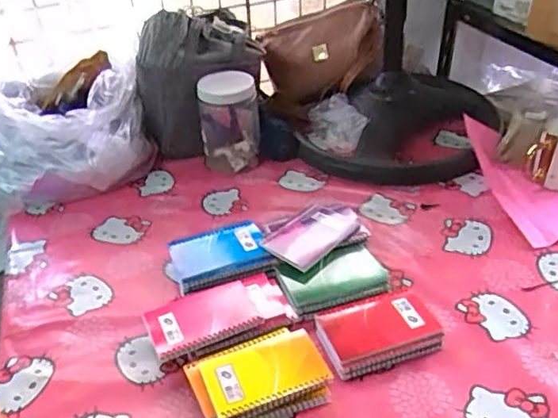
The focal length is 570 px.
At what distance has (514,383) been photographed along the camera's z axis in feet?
2.065

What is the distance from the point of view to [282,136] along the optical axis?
103.9cm

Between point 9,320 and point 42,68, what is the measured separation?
47.6cm

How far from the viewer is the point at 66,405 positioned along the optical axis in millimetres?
640

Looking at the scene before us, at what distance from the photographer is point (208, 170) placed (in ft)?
3.386

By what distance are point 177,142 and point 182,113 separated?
0.063 meters

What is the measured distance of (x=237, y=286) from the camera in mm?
738

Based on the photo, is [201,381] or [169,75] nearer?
[201,381]

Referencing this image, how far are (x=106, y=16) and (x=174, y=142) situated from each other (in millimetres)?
256

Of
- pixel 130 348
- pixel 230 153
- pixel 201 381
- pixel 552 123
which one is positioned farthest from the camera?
pixel 230 153

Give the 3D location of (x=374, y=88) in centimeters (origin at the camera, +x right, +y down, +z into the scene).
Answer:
(17.6, -22.2, 107.3)

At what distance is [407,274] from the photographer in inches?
30.97

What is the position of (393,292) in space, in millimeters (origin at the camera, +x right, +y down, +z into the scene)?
(148, 108, 740)

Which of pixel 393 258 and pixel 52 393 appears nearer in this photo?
pixel 52 393

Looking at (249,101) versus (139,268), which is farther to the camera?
(249,101)

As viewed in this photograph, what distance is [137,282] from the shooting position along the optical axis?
31.55 inches

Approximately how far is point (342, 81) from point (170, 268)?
50.5cm

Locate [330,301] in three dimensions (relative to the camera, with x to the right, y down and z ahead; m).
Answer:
(0.066, 0.119, 0.736)

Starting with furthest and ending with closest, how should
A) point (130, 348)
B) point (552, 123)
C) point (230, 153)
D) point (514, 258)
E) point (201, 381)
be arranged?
point (230, 153), point (552, 123), point (514, 258), point (130, 348), point (201, 381)

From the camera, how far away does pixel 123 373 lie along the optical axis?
67.5 centimetres

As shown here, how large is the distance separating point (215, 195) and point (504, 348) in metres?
0.502

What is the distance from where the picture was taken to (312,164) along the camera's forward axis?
1027 mm

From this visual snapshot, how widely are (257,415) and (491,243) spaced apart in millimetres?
432
